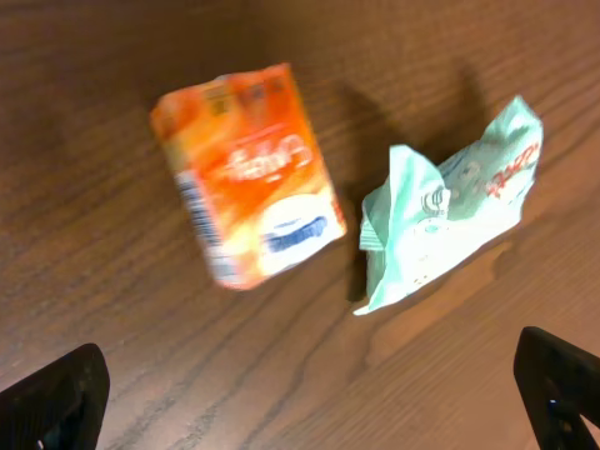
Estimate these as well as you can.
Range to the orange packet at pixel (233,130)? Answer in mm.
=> about 151 mm
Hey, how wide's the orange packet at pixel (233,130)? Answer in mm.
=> about 57 mm
